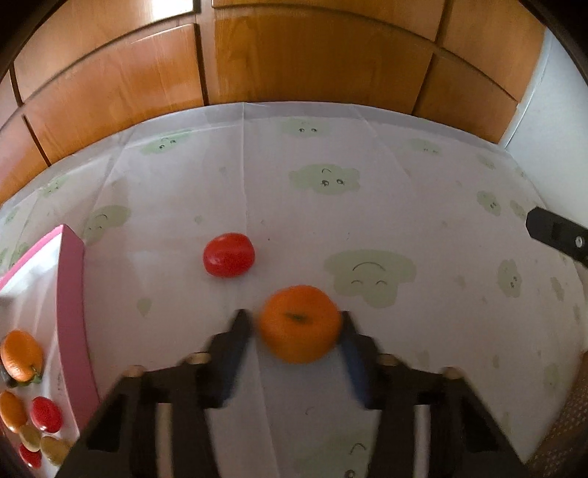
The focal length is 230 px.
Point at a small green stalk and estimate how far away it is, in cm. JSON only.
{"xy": [298, 318], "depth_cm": 9.9}
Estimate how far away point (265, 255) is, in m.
0.149
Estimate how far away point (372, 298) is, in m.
0.140
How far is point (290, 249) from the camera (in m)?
0.153
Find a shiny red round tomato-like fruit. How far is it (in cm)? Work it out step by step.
Location: (228, 260)
Opposite edges: (203, 264), (253, 247)
Span in pixels = √((253 - 203)² + (264 - 247)²) = 53 px
True span ≈ 3.1 cm
Distance from the camera = focal length · true span / span in pixels = 230 · 3.1 / 53 = 13.5 cm
